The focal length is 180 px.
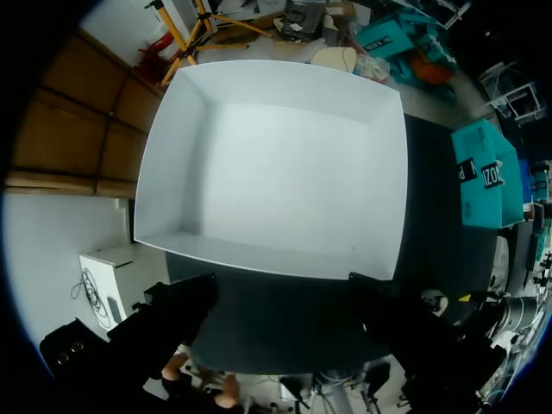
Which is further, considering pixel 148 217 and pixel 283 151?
pixel 283 151

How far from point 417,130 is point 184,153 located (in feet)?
1.815

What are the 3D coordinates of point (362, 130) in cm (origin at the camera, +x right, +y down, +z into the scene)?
(17.5, -17.7, 33.7)

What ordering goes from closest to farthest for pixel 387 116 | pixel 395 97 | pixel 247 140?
1. pixel 395 97
2. pixel 387 116
3. pixel 247 140

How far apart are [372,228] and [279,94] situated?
0.298 meters

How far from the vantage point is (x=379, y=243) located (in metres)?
0.251

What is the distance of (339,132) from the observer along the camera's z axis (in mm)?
337

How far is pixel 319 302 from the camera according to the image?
0.344m

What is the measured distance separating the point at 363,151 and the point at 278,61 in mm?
243

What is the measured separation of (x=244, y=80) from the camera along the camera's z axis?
255 mm

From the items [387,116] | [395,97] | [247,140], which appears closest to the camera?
[395,97]

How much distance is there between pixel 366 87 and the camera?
8.61 inches

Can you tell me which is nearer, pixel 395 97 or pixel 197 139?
pixel 395 97

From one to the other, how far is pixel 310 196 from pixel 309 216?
0.128 feet

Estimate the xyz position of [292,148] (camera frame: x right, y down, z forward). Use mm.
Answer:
(22, -124, 338)

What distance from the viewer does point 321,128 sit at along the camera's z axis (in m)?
0.337

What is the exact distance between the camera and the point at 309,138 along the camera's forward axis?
338 millimetres

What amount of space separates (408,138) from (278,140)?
321mm

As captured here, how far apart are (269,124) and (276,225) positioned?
7.96 inches

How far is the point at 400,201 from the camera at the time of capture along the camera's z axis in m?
0.211

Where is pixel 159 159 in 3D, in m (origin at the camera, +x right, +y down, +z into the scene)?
(-0.198, -0.088, 0.241)

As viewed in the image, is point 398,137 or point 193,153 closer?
point 398,137

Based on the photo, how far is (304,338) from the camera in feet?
1.135
